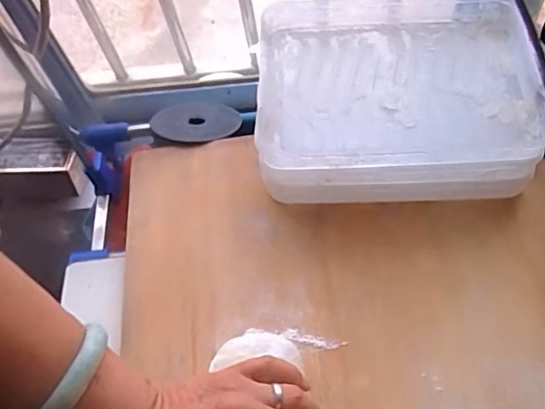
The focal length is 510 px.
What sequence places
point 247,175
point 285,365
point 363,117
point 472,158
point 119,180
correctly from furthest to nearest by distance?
point 119,180, point 247,175, point 363,117, point 472,158, point 285,365

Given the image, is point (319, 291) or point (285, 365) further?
point (319, 291)

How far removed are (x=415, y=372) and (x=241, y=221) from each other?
224 millimetres

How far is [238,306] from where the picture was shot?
0.477m

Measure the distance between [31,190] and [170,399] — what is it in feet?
1.668

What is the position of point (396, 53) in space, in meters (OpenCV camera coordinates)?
(0.133, -0.161, 0.528)

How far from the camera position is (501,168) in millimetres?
453

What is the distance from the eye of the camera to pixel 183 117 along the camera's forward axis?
630 millimetres

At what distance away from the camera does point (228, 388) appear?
1.193ft

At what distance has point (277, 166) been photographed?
0.473 metres

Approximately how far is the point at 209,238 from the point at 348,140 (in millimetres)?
172

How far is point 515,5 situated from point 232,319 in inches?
17.07

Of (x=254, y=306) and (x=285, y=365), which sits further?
(x=254, y=306)

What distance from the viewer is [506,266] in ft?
1.520

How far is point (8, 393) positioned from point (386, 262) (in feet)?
1.043

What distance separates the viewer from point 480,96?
1.621 ft

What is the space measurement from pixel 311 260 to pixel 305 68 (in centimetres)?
20.6

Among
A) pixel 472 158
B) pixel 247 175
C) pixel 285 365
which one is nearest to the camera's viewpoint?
pixel 285 365

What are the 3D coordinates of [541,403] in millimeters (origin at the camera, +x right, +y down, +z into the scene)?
(220, 162, 394)

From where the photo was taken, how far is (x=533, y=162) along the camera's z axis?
17.73 inches

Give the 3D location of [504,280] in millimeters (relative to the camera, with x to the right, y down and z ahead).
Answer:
(218, 72, 456)

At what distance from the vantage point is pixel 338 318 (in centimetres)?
45.7

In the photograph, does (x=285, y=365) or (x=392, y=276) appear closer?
(x=285, y=365)
